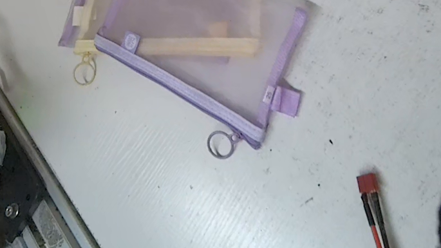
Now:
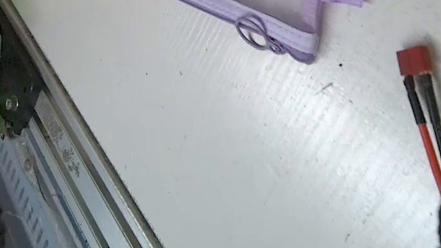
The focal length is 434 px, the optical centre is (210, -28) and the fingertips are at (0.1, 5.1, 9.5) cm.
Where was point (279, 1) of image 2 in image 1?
[243, 104]
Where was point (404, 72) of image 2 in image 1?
[362, 190]
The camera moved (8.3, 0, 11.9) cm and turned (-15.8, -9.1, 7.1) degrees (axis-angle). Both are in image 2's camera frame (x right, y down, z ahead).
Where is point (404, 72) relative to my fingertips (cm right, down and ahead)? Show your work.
In image 1: (362, 190)
Lens distortion: small
Corrected for the turn = (362, 190) rotated by (15.8, 9.1, -7.1) degrees = (446, 42)
Parallax in x = 446 − 404 = 42 px
Pixels from centre = 446 − 210 = 236 px
Depth = (focal length × move right − pixels from centre × move ahead) ÷ parallax = (434 × 8.3 − 236 × 11.9) ÷ 42 = (3602.2 − 2808.4) ÷ 42 = 793.8 ÷ 42 = 18.9 cm
Right of the camera ≈ 8.4 cm
Down from the camera ≈ 4.0 cm
Offset = (right, down, depth) − fingertips = (8.4, 4.0, 18.9) − (0.1, 5.1, 9.5) = (8.3, -1.1, 9.4) cm
If I closed now, would that point be between the fingertips? no
